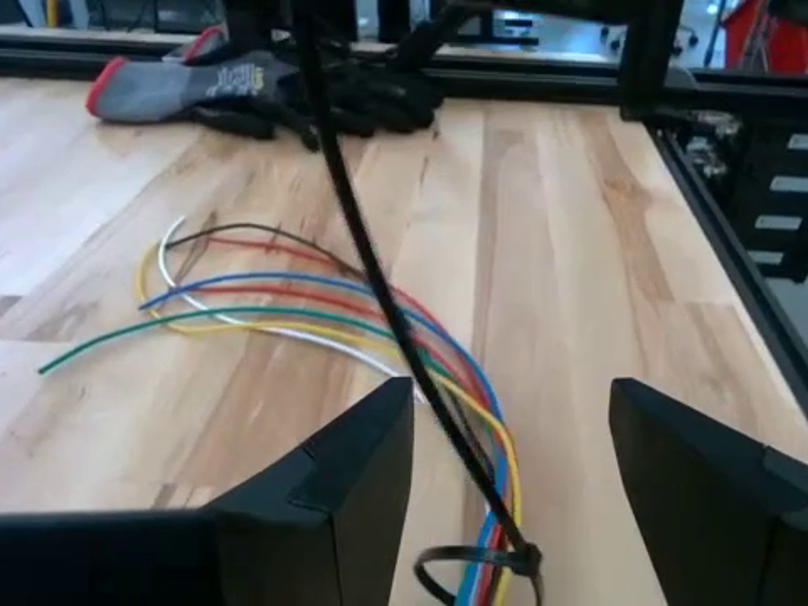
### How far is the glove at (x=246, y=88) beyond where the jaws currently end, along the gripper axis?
37.1 centimetres

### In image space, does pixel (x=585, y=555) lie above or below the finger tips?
below

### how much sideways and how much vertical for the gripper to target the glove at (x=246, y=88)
19.0 centimetres to the left, 7.3 centimetres up

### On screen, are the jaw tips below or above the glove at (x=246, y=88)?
below

